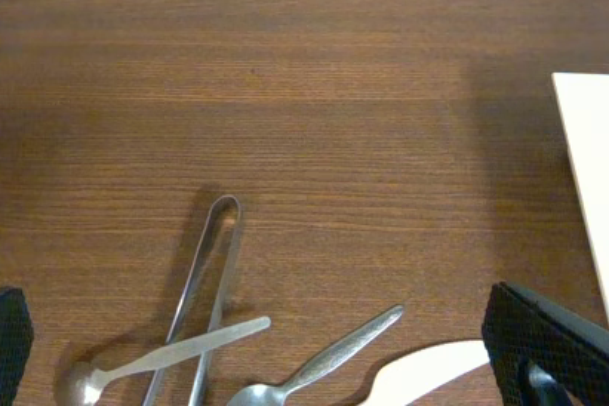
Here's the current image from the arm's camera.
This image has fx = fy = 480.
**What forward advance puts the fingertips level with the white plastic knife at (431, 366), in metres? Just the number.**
0.125

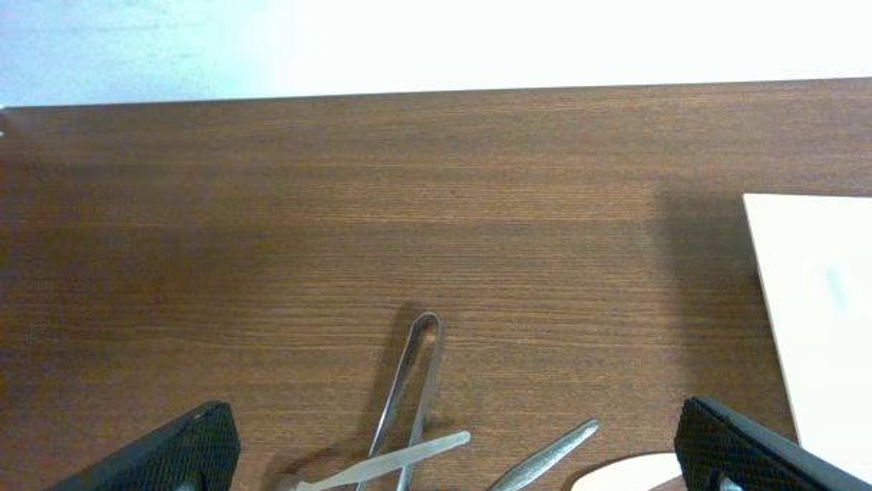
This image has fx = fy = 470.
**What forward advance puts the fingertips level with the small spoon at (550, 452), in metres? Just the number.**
0.139

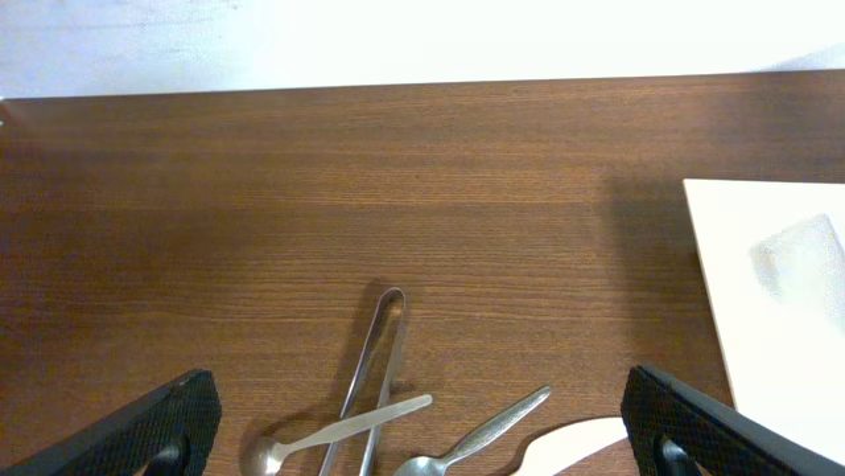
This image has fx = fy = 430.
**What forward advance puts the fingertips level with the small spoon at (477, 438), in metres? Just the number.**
0.130

